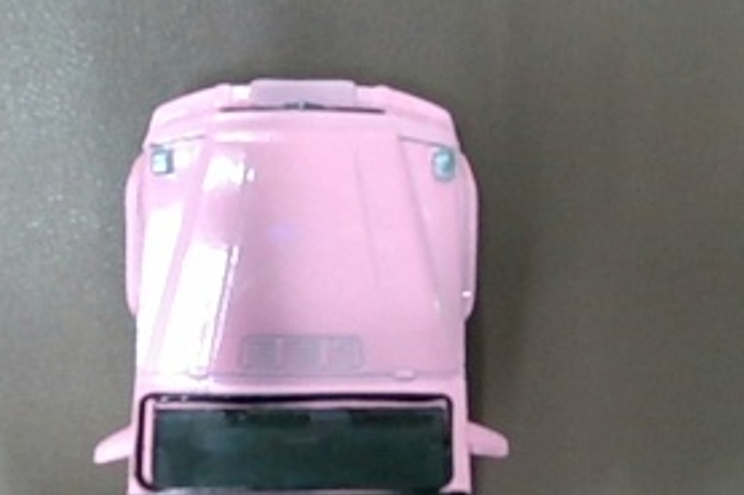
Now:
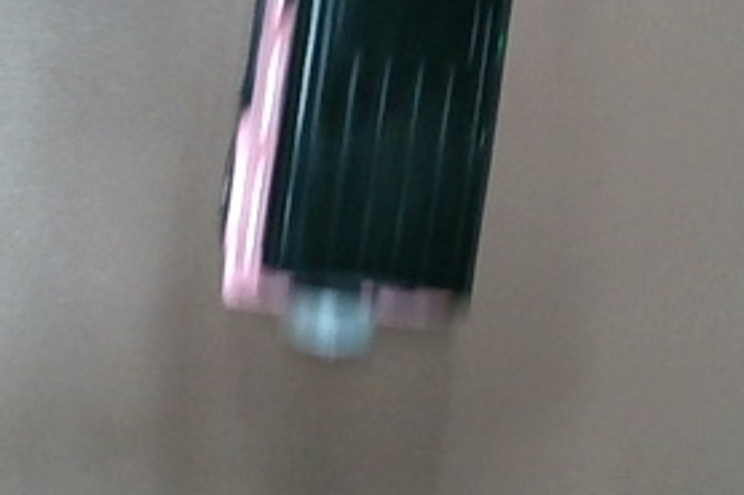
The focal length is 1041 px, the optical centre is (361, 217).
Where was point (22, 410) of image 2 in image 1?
out of view
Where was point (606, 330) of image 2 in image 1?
out of view
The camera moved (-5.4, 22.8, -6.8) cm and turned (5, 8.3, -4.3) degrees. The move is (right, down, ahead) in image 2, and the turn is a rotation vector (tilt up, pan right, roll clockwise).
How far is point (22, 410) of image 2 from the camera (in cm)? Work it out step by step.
Same point in image 1: out of view, so can't triangulate
Depth by eye ≈ 22.8 cm
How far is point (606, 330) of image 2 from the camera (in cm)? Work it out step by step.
Same point in image 1: out of view, so can't triangulate
Depth by eye ≈ 25.4 cm
